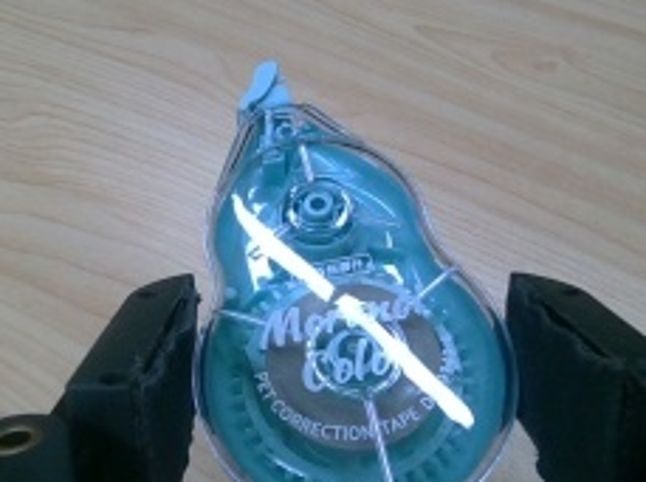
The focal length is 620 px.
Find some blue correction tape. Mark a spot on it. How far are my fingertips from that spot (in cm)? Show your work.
Where the fingertips would meet: pixel (346, 308), depth ≈ 11.2 cm
Blue correction tape: pixel (354, 365), depth ≈ 8.0 cm
Forward = object depth - fingertip depth = 8.0 - 11.2 = -3.2 cm
Right of the fingertips ≈ -0.2 cm
Down from the fingertips ≈ 0.5 cm
Straight-line distance = √(forward² + right² + down²) = √((-3.2)² + (-0.2)² + 0.5²) = 3.2 cm
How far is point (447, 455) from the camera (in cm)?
7.8
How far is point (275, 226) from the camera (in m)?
0.090
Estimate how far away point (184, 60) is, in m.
0.292
